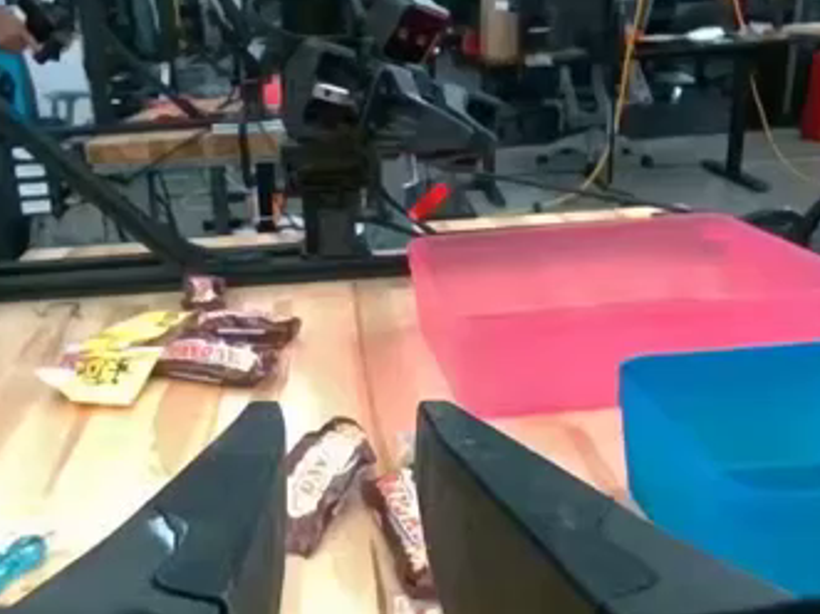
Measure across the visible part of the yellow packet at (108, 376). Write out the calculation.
Physical size ≈ 8.0 cm
Edge pixels: (40, 376), (147, 376)
Size in the image = 147 − 40 = 107 px
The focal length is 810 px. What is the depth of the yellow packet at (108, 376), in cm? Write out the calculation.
Depth = focal length × physical size ÷ size in the image = 810 × 8.0 ÷ 107 = 60.6 cm
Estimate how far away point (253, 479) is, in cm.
7.9
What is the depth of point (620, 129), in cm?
419.2
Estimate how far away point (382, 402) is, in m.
0.513
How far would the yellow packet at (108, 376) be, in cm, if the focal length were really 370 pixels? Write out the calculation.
Depth = focal length × physical size ÷ size in the image = 370 × 8.0 ÷ 107 = 27.7 cm
